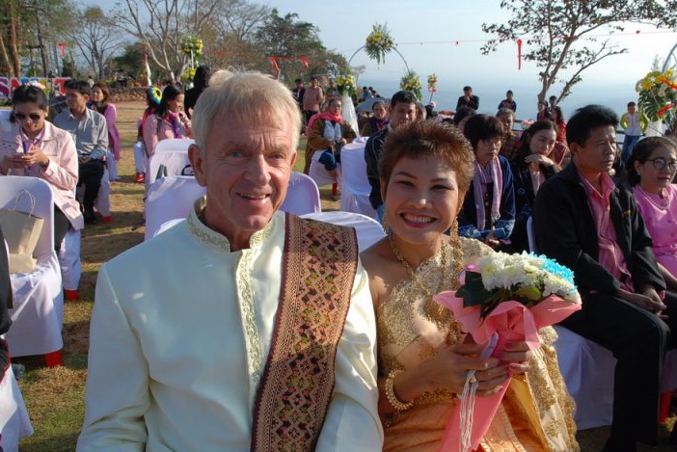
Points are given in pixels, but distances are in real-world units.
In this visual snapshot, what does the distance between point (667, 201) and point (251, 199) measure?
3.34 meters

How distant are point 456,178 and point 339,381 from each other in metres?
0.87

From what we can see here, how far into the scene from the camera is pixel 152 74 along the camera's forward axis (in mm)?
43874

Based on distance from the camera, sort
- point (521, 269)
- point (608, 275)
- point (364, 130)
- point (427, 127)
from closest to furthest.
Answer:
1. point (521, 269)
2. point (427, 127)
3. point (608, 275)
4. point (364, 130)

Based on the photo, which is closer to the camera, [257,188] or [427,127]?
[257,188]

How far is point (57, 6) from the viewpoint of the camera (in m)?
38.5

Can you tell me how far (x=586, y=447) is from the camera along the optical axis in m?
3.21

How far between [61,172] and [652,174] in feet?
15.6

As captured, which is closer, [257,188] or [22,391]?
[257,188]

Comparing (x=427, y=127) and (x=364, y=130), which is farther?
(x=364, y=130)

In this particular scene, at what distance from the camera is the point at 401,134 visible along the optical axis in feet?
7.14

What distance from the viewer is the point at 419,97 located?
15921 mm

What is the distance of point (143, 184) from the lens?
10.3m

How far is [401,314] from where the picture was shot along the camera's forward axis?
6.64 feet

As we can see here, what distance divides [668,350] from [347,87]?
455 inches

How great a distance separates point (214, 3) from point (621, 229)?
3263 centimetres

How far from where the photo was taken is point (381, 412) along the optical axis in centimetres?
199

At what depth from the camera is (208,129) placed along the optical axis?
169cm

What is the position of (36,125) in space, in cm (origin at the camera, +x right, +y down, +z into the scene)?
(-267, -89, 522)

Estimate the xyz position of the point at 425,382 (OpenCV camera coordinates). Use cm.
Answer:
(28, 50, 182)

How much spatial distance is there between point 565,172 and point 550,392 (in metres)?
1.64

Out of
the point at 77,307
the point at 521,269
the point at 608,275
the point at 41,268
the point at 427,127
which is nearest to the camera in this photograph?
the point at 521,269

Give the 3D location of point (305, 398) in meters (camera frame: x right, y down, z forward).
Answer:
(-0.10, 0.51, 1.72)
